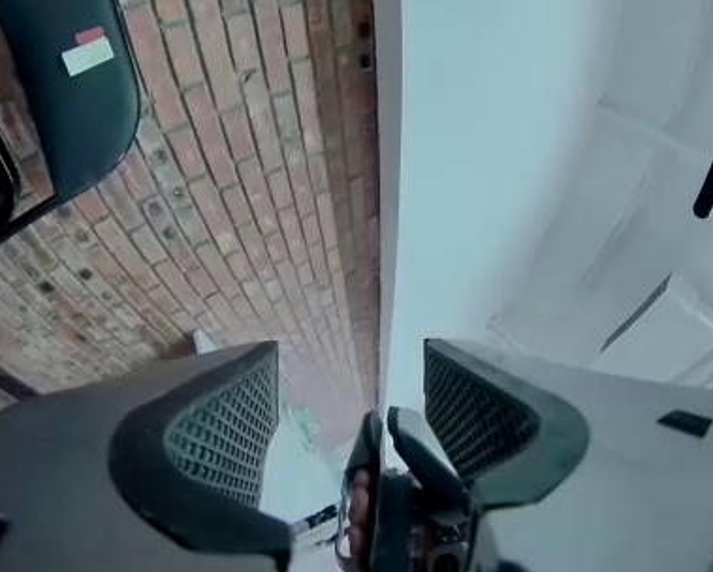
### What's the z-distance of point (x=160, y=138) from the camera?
approximately 0.42 m

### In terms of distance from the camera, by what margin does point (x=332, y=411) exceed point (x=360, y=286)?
approximately 1.09 m

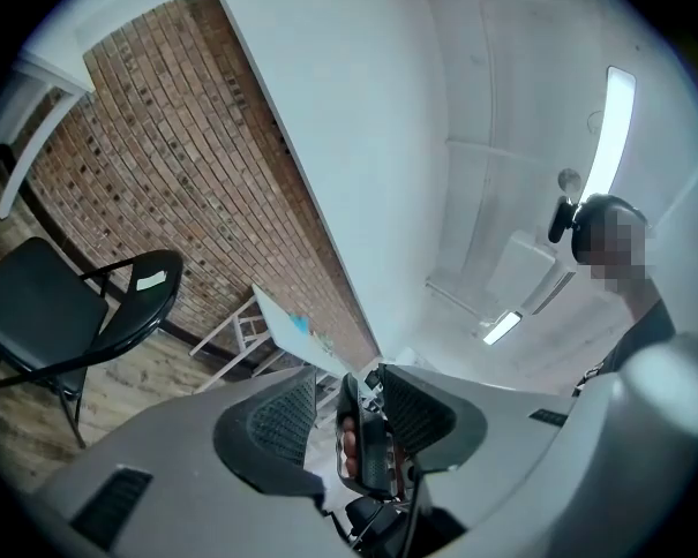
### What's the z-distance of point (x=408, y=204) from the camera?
approximately 1.57 m

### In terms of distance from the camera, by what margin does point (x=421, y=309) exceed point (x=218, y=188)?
approximately 2.87 m

